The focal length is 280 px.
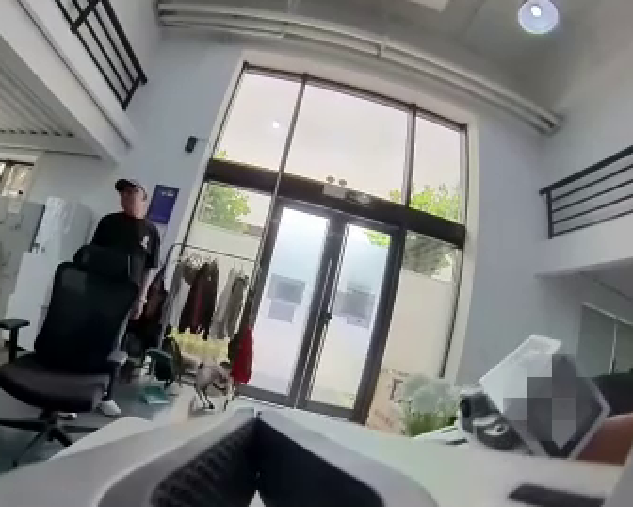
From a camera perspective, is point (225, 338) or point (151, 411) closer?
point (151, 411)

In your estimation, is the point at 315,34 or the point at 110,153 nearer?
the point at 110,153

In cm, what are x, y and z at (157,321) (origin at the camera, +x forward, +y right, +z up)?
(248.9, -157.5, -67.5)

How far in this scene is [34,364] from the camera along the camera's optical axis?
0.934 metres

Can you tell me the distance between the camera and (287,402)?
3.186 m

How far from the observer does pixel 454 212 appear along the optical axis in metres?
4.165

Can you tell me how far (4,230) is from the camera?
82.34 inches

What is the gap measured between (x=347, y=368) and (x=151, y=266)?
2633mm

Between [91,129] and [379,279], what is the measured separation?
382.1 cm

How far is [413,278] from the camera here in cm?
382.5

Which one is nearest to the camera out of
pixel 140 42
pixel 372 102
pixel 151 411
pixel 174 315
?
pixel 151 411

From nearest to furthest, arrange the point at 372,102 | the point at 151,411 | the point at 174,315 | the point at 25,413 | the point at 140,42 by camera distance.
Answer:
the point at 25,413, the point at 151,411, the point at 174,315, the point at 140,42, the point at 372,102

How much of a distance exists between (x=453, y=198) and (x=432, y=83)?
1862mm

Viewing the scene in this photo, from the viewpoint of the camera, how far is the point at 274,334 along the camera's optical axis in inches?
131.64

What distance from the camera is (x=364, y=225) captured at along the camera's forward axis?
3847 millimetres

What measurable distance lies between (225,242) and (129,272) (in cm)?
198.2

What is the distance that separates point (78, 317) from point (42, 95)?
213.0cm

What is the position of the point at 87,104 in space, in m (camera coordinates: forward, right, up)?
(2.100, -2.182, 1.560)

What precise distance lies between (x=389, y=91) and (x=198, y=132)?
2.970m

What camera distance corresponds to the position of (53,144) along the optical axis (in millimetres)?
2762

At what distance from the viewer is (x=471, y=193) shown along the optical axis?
4.131m

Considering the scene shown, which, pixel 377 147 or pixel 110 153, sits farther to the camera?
pixel 377 147

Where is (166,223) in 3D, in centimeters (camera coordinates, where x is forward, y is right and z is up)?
(293.9, -168.7, 37.0)
